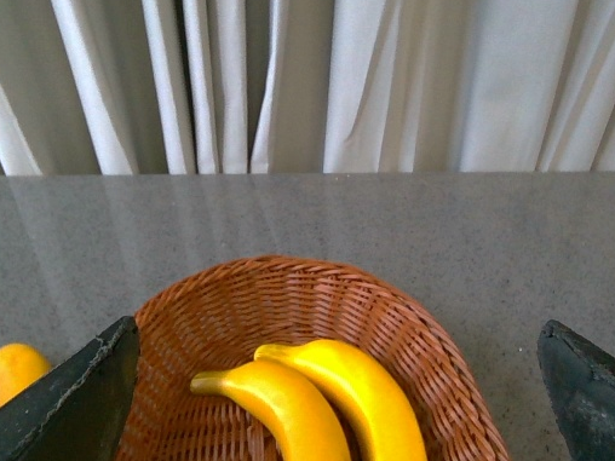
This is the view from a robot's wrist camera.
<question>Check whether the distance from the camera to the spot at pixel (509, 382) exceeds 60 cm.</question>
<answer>No</answer>
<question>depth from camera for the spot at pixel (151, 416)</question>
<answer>~32.6 cm</answer>
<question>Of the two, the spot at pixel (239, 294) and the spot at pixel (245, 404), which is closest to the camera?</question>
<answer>The spot at pixel (245, 404)</answer>
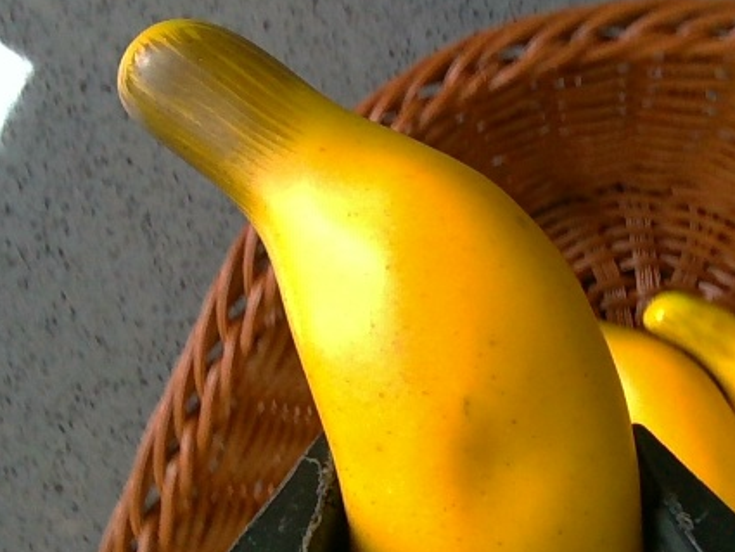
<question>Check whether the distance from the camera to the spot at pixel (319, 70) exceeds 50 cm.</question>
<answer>No</answer>
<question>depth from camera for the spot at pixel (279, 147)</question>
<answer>~8.7 cm</answer>
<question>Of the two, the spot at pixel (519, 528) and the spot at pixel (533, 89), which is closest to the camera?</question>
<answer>The spot at pixel (519, 528)</answer>
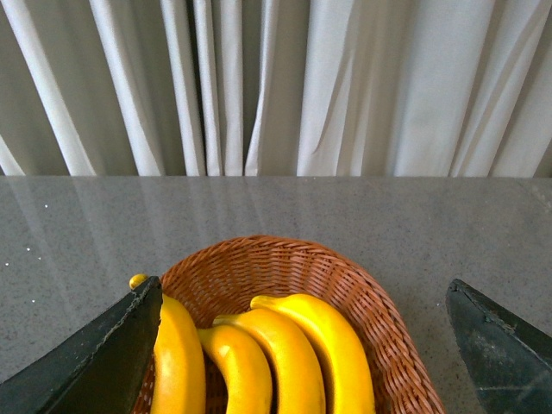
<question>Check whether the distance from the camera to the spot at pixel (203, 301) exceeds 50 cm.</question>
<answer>No</answer>
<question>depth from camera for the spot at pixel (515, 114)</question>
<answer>~58.1 cm</answer>
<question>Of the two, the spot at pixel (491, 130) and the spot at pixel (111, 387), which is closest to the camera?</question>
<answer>The spot at pixel (111, 387)</answer>
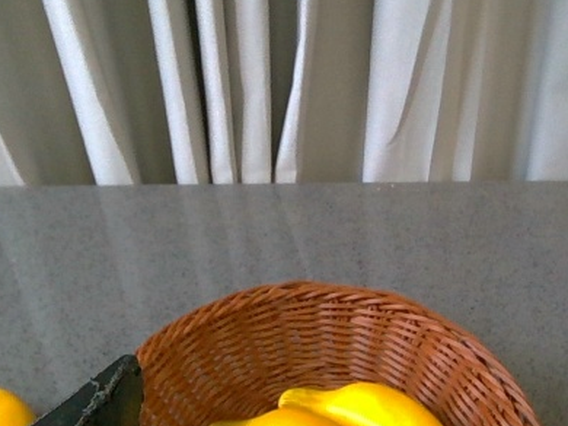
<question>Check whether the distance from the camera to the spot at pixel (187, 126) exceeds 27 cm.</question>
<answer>Yes</answer>
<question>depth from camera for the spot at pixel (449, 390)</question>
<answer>~33.8 cm</answer>
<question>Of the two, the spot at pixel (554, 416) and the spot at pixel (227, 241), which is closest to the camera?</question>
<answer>The spot at pixel (554, 416)</answer>
